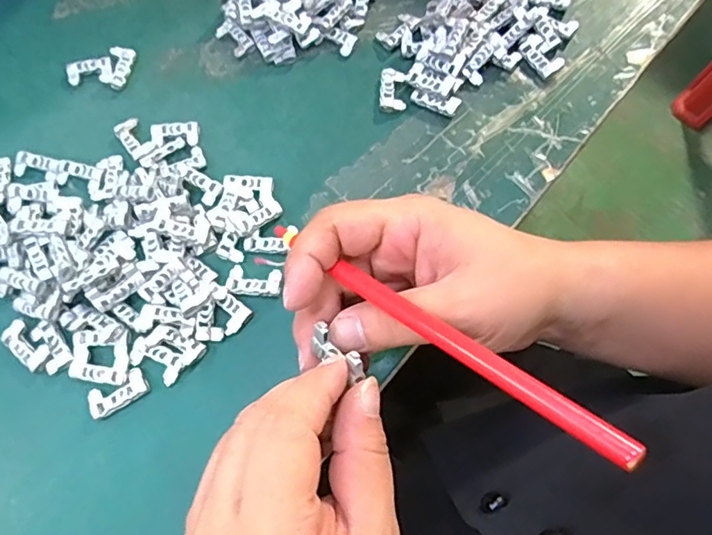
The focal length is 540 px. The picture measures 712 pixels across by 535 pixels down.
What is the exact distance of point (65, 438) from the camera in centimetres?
28.3

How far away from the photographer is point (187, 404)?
0.287 metres

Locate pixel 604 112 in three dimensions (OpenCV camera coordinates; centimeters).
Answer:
(15.8, -9.8, 34.4)

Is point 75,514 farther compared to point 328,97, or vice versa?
point 328,97

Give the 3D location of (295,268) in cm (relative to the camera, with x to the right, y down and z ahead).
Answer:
(-2.4, 0.0, 21.3)

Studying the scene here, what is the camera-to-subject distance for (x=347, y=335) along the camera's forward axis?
21.9cm

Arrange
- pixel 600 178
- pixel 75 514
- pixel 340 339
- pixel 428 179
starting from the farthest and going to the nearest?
1. pixel 600 178
2. pixel 428 179
3. pixel 75 514
4. pixel 340 339

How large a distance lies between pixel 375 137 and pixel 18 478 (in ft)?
0.897

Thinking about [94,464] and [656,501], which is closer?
[656,501]

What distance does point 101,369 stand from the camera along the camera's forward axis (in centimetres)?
29.1

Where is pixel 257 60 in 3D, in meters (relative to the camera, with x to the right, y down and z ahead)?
(-0.067, -0.141, 0.369)

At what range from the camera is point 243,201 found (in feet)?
1.058

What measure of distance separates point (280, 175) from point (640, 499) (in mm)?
251

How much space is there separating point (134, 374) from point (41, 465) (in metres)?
0.063

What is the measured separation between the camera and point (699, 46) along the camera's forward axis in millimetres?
1274

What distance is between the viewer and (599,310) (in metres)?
0.232

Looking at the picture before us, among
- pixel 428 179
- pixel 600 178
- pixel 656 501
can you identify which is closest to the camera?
pixel 656 501

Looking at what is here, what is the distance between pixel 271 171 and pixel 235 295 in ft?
0.276

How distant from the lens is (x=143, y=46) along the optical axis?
0.379 m

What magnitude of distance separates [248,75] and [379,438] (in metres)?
0.269

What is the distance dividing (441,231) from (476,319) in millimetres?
37

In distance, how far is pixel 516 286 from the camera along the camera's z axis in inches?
8.36

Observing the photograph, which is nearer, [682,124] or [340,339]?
[340,339]
